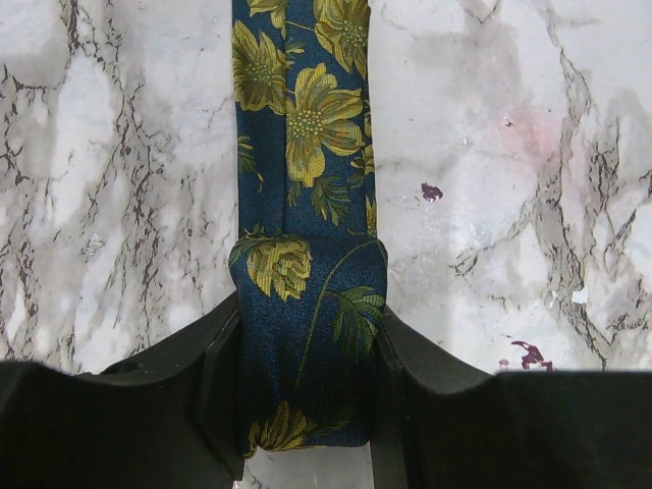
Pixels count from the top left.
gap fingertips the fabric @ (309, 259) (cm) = 4.4
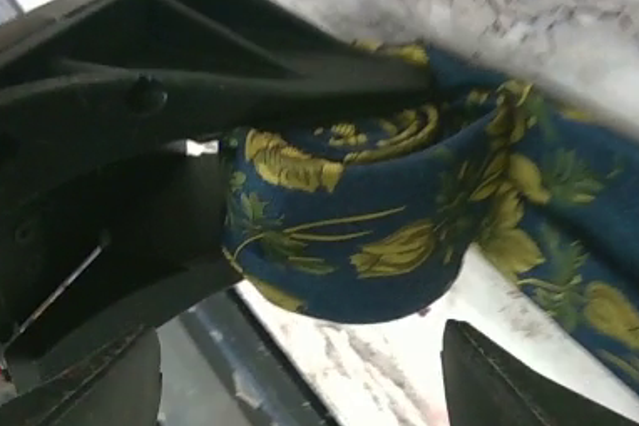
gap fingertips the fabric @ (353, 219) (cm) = 2.9
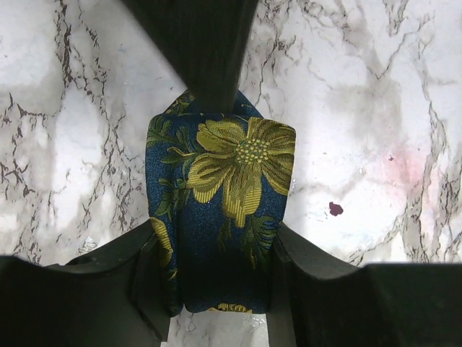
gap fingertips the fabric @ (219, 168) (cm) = 5.6
